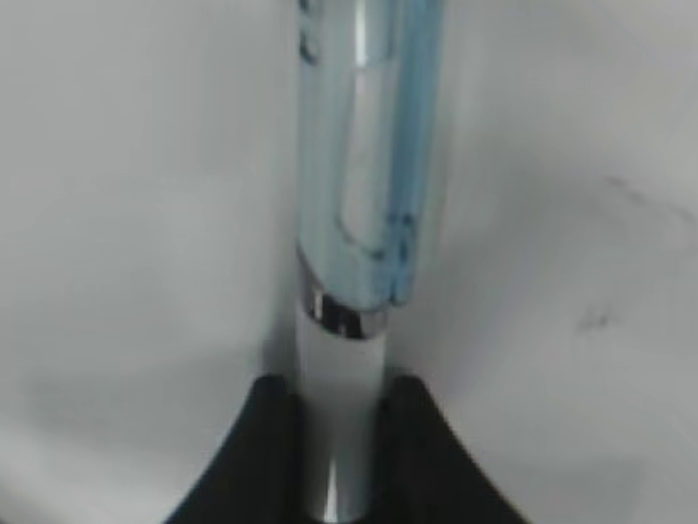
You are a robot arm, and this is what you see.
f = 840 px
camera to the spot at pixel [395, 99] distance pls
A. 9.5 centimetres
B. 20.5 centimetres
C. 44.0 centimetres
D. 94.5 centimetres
A.
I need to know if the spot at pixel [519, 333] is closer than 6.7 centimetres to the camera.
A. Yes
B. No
B.
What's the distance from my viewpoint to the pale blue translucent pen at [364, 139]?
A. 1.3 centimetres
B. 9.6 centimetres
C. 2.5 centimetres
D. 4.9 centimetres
B.
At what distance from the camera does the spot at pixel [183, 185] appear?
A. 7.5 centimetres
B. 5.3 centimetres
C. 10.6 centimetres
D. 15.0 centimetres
C.
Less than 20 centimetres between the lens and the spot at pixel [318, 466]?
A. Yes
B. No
A.
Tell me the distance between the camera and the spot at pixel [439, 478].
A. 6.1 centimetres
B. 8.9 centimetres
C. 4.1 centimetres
B.
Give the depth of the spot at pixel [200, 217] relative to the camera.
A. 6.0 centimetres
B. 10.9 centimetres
B.
